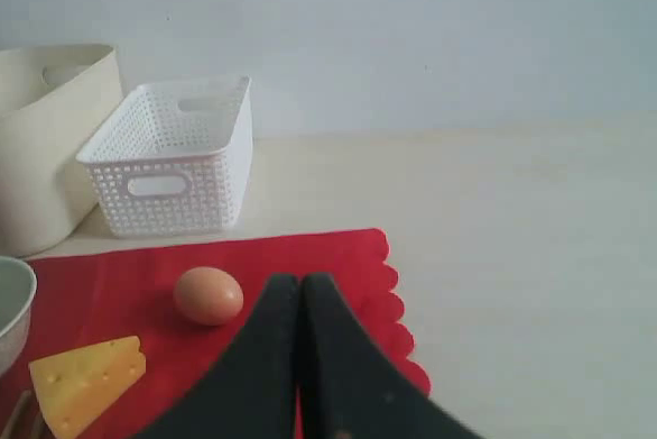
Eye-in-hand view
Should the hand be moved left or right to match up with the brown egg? Left
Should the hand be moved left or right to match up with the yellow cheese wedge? Left
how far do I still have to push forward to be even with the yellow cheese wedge 180mm
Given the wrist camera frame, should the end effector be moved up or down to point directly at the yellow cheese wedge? Down
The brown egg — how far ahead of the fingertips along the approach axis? 248mm
